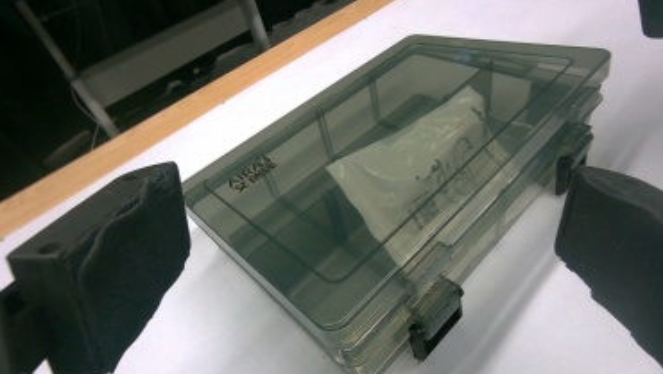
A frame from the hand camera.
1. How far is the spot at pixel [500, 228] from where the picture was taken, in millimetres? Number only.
185
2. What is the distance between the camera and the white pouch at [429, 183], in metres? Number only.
0.190
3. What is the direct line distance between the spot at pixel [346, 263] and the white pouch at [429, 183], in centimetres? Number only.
6.0
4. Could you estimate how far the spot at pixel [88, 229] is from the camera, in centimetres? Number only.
6.5
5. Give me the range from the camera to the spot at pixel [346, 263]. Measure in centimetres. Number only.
20.4
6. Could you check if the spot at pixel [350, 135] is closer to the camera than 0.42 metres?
Yep
